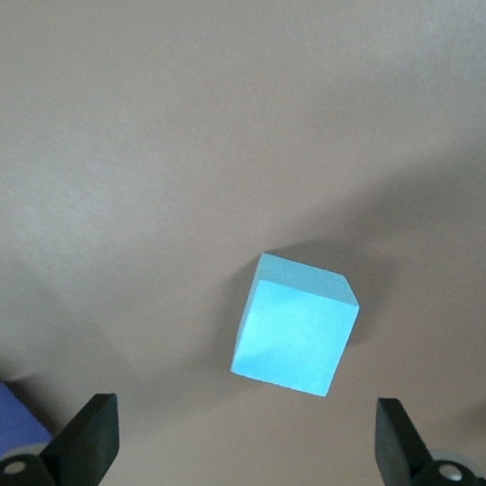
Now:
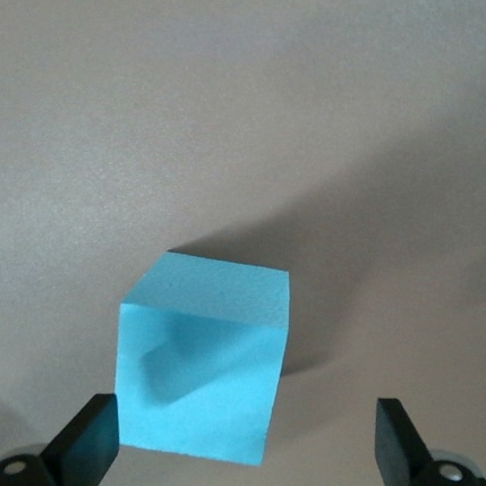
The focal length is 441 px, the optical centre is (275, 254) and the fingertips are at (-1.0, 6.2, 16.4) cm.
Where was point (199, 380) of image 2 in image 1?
[297, 334]
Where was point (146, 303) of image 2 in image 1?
[272, 281]
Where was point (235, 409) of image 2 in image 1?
[316, 356]
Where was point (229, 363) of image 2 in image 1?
[318, 324]
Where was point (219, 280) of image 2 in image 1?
[307, 274]
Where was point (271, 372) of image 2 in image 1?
[344, 333]
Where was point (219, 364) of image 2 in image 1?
[312, 324]
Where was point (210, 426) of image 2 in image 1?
[297, 365]
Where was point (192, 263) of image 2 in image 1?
[283, 262]
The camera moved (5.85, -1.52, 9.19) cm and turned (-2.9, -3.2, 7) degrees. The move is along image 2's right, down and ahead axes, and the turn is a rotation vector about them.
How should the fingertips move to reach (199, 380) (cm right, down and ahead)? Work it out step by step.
Same point in image 1: (297, 334)
Lens distortion: small
Without the rotation = (297, 334) rotated by (2.9, 3.2, -7) degrees = (330, 307)
Shift in x = 330 - 199 = 131 px
Pixels from centre = 330 - 275 = 55 px
Depth = (focal length * move right - pixels from centre * move ahead) / shift = (441 * 5.85 - 55 * 9.19) / 131 = (2579.85 - 505.45) / 131 = 2074.4 / 131 = 15.8 cm
Right of the camera = (x - centre x) * depth / focal length = (199 - 275) * 15.8 / 441 = -2.7 cm
Down from the camera = (y - centre y) * depth / focal length = (380 - 254) * 15.8 / 441 = 4.5 cm
Offset = (right, down, depth) - fingertips = (-2.7, 4.5, 15.8) - (-1.0, 6.2, 16.4) = (-1.7, -1.7, -0.6) cm
Between the fingers? maybe
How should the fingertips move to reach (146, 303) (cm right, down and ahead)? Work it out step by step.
Same point in image 1: (272, 281)
Lens distortion: small
Without the rotation = (272, 281) rotated by (2.9, 3.2, -7) degrees = (299, 257)
Shift in x = 299 - 146 = 153 px
Pixels from centre = 299 - 275 = 24 px
Depth = (focal length * move right - pixels from centre * move ahead) / shift = (441 * 5.85 - 24 * 9.19) / 153 = (2579.85 - 220.56) / 153 = 2359.29 / 153 = 15.4 cm
Right of the camera = (x - centre x) * depth / focal length = (146 - 275) * 15.4 / 441 = -4.5 cm
Down from the camera = (y - centre y) * depth / focal length = (303 - 254) * 15.4 / 441 = 1.7 cm
Offset = (right, down, depth) - fingertips = (-4.5, 1.7, 15.4) - (-1.0, 6.2, 16.4) = (-3.5, -4.5, -1.0) cm
Between the fingers? no
